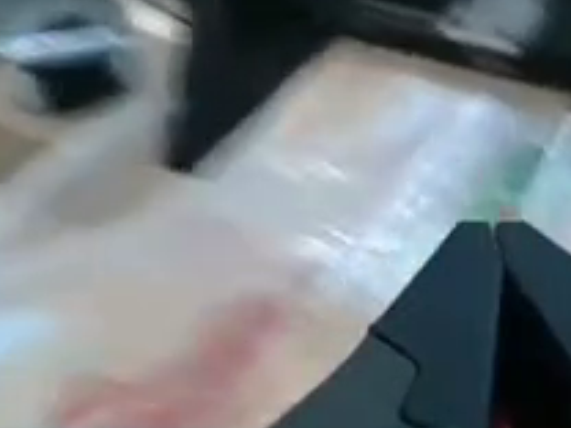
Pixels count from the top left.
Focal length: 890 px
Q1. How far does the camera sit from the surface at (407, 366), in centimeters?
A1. 6.9 centimeters

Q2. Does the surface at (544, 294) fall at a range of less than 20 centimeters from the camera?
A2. yes

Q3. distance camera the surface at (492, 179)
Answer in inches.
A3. 17.7 inches

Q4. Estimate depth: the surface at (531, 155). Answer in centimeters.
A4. 46.5 centimeters

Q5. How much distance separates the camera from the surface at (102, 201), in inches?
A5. 18.5 inches

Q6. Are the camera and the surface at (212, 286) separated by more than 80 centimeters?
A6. no

